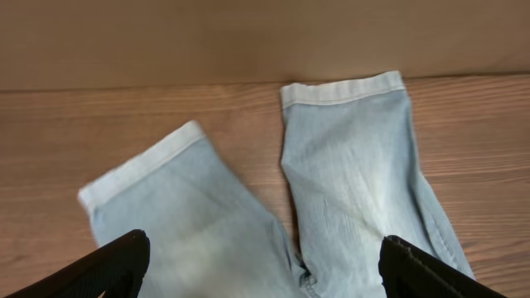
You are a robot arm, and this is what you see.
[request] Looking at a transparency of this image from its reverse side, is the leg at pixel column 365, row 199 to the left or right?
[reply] left
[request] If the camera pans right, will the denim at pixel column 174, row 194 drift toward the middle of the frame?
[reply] no
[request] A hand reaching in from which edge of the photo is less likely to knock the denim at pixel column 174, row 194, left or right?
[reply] right
